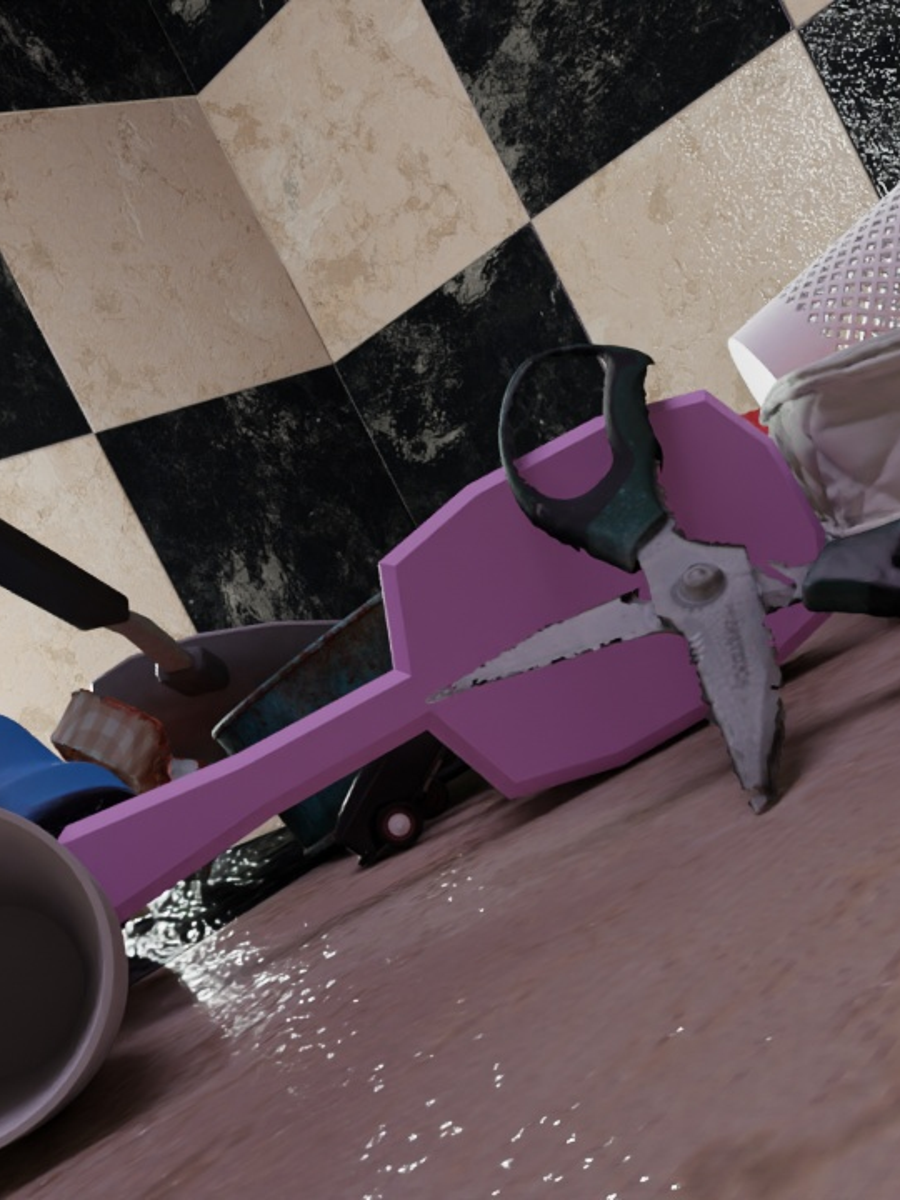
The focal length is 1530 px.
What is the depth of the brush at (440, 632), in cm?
43.6
